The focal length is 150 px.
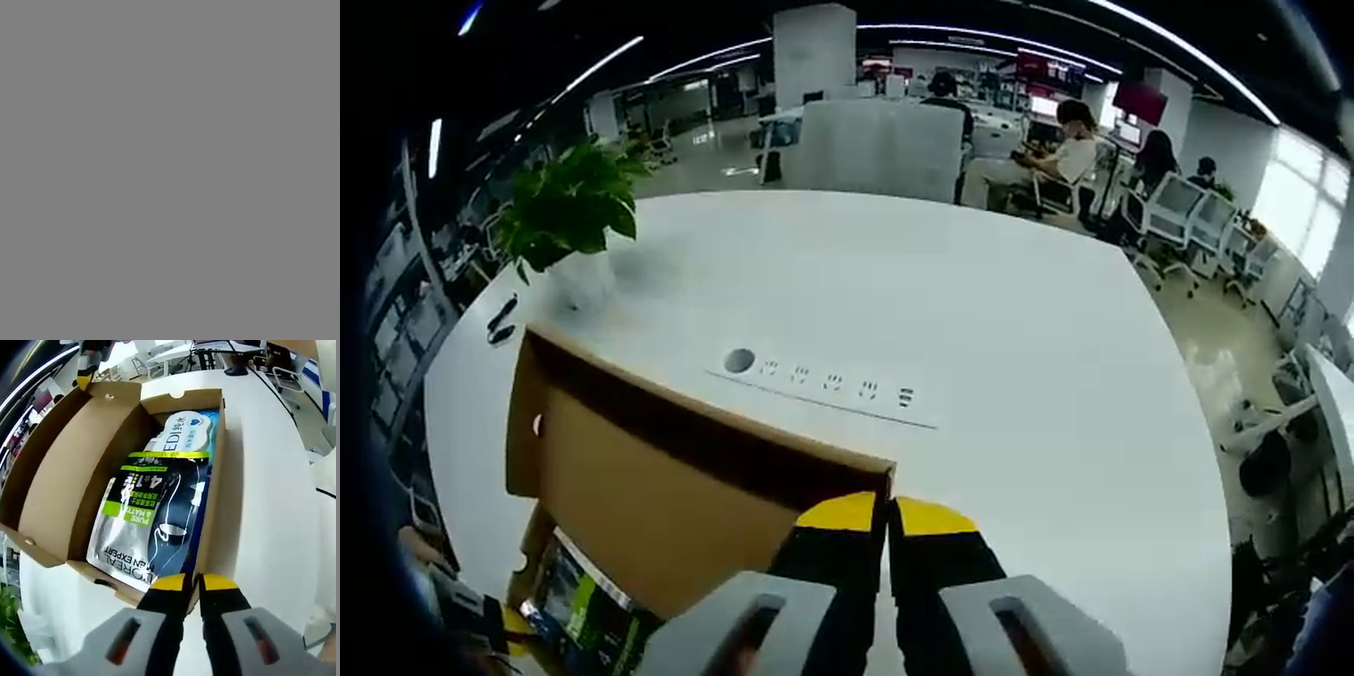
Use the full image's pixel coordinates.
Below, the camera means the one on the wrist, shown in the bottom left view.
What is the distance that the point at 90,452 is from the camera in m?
0.18

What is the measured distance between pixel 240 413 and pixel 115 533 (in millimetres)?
337

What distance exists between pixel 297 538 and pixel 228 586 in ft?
0.48

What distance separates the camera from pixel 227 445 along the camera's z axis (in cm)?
22.9

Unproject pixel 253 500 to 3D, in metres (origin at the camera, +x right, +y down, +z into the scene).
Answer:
(0.118, -0.012, 0.181)

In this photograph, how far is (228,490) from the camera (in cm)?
19.9

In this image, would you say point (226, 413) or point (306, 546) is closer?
point (306, 546)

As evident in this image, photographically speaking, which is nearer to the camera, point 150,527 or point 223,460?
point 150,527

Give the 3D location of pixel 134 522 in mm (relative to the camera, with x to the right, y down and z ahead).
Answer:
(-35, 15, 154)

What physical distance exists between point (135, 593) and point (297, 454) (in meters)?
0.32

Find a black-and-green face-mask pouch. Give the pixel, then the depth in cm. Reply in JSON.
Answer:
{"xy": [155, 518], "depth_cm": 14.7}

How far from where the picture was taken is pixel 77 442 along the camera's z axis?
16.4 centimetres

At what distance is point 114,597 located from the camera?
20.2cm

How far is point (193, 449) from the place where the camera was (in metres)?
0.17

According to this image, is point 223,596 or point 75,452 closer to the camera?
point 223,596

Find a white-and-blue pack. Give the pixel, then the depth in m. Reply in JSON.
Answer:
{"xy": [190, 428], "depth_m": 0.183}

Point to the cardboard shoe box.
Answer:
(211,501)

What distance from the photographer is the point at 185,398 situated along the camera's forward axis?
0.651 feet

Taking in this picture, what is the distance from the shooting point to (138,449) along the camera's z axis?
0.24 m

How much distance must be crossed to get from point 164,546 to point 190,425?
0.17 m
